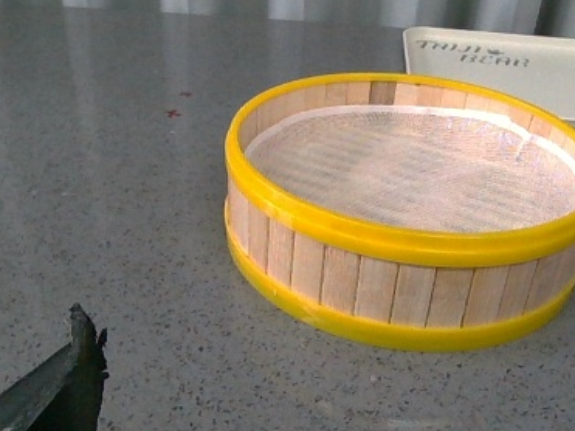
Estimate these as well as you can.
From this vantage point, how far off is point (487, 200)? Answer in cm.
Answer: 37.3 cm.
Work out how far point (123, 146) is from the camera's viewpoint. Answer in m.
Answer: 0.477 m.
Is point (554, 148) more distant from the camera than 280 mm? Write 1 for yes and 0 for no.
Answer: 1
